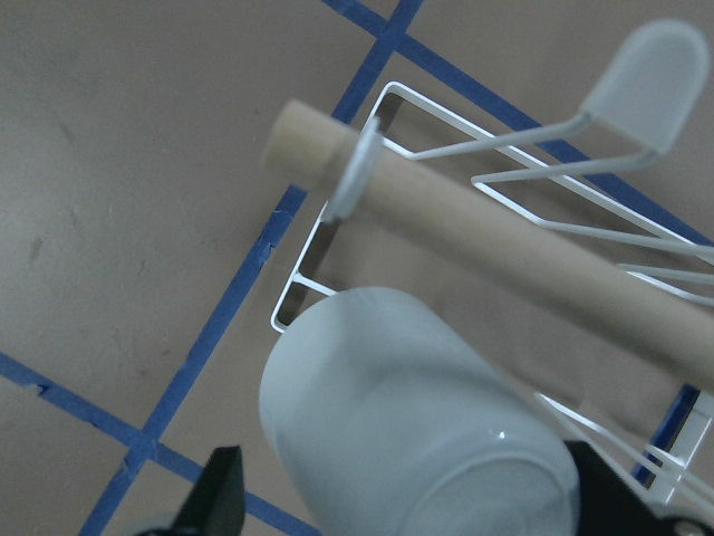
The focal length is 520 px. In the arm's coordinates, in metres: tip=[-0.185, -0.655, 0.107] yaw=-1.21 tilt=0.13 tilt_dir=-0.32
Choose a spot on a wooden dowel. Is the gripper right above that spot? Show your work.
Wooden dowel: pixel (502, 246)
Going straight down, the gripper lands at: (365, 378)
Error right in the picture ≈ 0.007 m
Error up in the picture ≈ 0.061 m
Picture right, in the arm's axes = (cos(yaw), sin(yaw)) = (cos(-1.21), sin(-1.21)) = (0.353, -0.936)
Picture up, in the arm's axes = (-sin(yaw), cos(yaw)) = (0.936, 0.353)
Move = error right * picture right + error up * picture up = 0.007 * (0.353, -0.936) + 0.061 * (0.936, 0.353) = (0.060, 0.015) m
Goal = tip + move = (-0.185, -0.655) + (0.060, 0.015) = (-0.125, -0.640) m
Length of the move = sqrt(0.060^2 + 0.015^2) = 0.062 m
Lined up (within 0.02 m)? 0.062 >= 0.02, so no
